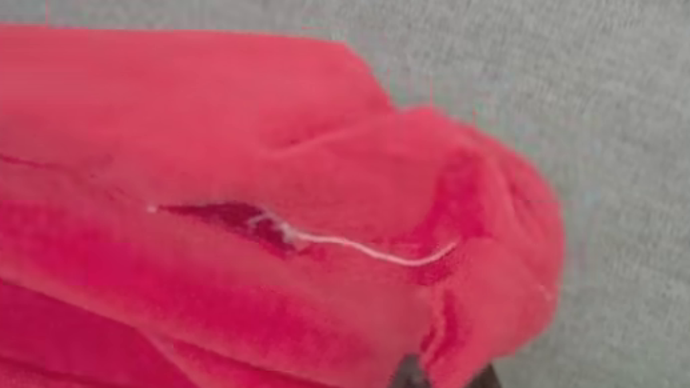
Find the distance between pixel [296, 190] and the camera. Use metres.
It's roughly 0.144 m from the lens.

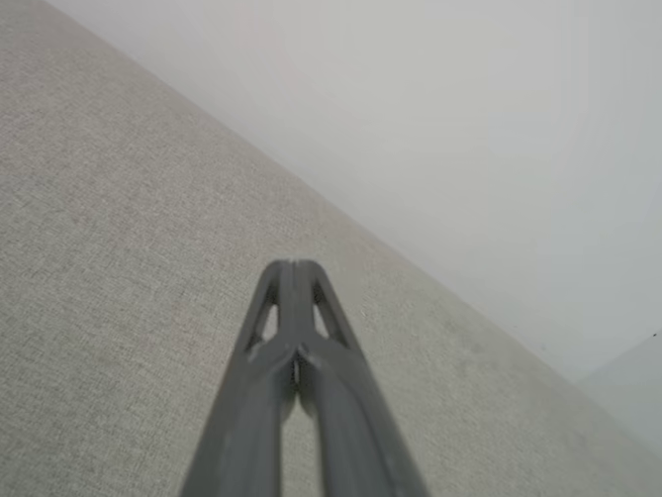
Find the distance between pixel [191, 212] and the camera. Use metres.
It's roughly 0.299 m from the lens.

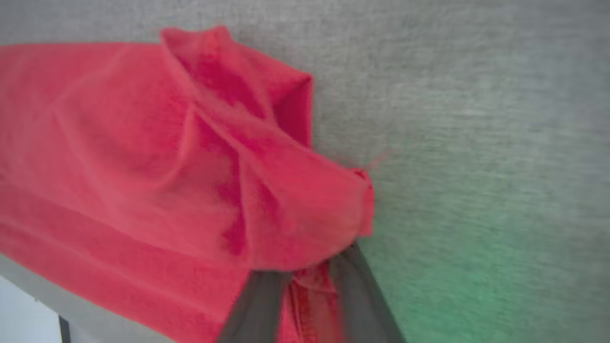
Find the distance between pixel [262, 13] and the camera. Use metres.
It's roughly 0.085 m from the lens.

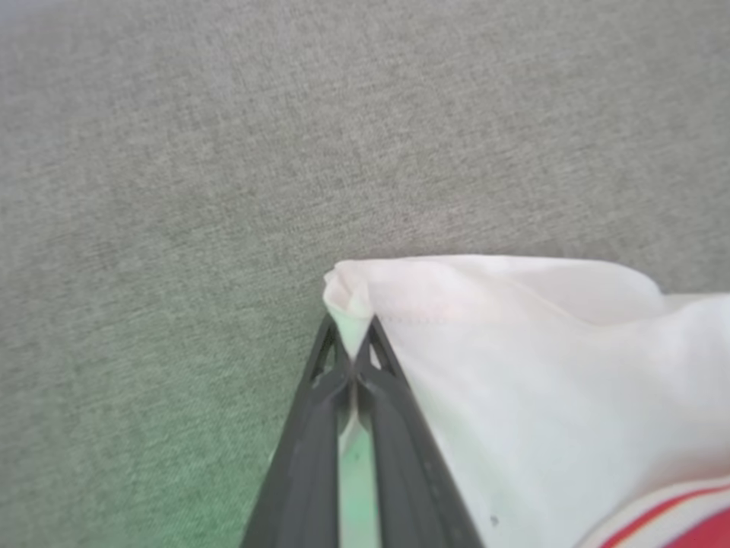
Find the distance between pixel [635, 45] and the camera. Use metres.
It's roughly 0.133 m from the lens.

